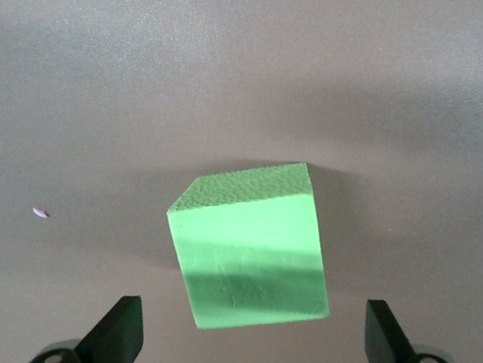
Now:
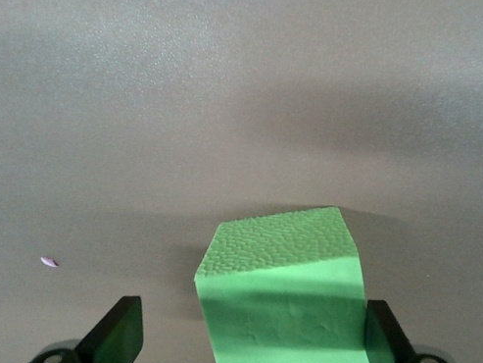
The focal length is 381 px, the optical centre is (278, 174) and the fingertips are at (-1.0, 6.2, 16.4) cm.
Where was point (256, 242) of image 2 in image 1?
[226, 188]
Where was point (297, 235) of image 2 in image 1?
[263, 182]
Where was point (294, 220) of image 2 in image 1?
[264, 172]
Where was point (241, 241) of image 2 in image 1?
[213, 188]
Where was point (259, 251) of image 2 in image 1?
[227, 193]
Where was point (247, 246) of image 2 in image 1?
[217, 191]
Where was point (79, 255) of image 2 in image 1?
[69, 207]
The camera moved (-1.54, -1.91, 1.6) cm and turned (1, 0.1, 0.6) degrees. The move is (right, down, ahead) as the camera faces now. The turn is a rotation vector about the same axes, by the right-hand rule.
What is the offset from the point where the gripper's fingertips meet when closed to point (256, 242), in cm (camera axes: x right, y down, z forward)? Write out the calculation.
Match in image 1: (226, 188)
Lens distortion: small
With the camera's turn undone = (226, 188) rotated by (-1, -0.1, -0.6) degrees = (225, 195)
Shift in y = 195 − 242 = -47 px
Pixels from centre = 195 − 174 = 21 px
Depth = (focal length × move down − pixels from centre × move ahead) / shift = (381 × (-1.91) − 21 × 1.6) / (-47) = (-727.71 − 33.6) / (-47) = -761.31 / (-47) = 16.2 cm
Right of the camera = (x − centre x) × depth / focal length = (256 − 278) × 16.2 / 381 = -0.9 cm
Down from the camera = (y − centre y) × depth / focal length = (242 − 174) × 16.2 / 381 = 2.9 cm
From the fingertips = (right, down, depth) − fingertips = (-0.9, 2.9, 16.2) − (-1.0, 6.2, 16.4) = (0.1, -3.3, -0.2) cm
Is that point where the fingertips would close? no
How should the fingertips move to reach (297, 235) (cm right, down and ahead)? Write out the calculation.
Match in image 1: (263, 182)
Lens distortion: small
With the camera's turn undone = (263, 182) rotated by (-1, -0.1, -0.6) degrees = (262, 189)
Shift in y = 189 − 235 = -46 px
Pixels from centre = 189 − 174 = 15 px
Depth = (focal length × move down − pixels from centre × move ahead) / shift = (381 × (-1.91) − 15 × 1.6) / (-46) = (-727.71 − 24) / (-46) = -751.71 / (-46) = 16.3 cm
Right of the camera = (x − centre x) × depth / focal length = (297 − 278) × 16.3 / 381 = 0.8 cm
Down from the camera = (y − centre y) × depth / focal length = (235 − 174) × 16.3 / 381 = 2.6 cm
From the fingertips = (right, down, depth) − fingertips = (0.8, 2.6, 16.3) − (-1.0, 6.2, 16.4) = (1.8, -3.6, -0.1) cm
Is that point where the fingertips would close? no
